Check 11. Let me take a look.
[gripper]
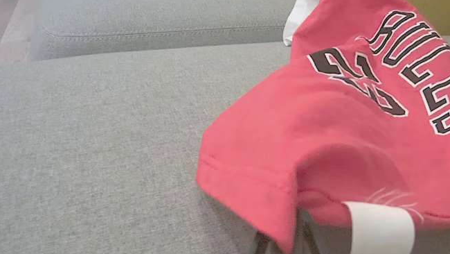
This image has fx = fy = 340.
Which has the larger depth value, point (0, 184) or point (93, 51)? point (93, 51)
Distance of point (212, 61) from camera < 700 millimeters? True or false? True.
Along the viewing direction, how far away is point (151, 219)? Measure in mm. 190
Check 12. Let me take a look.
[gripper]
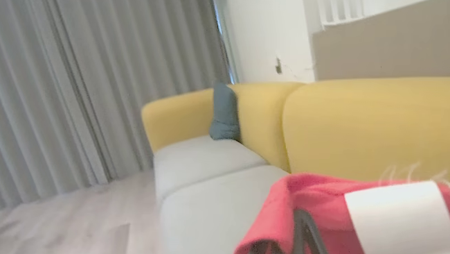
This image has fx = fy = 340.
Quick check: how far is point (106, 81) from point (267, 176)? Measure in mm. 2503
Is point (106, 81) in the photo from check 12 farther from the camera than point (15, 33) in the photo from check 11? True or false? True.
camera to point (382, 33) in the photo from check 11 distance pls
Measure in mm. 334
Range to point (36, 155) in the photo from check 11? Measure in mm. 238
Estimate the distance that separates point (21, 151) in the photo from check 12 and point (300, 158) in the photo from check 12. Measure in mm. 2859
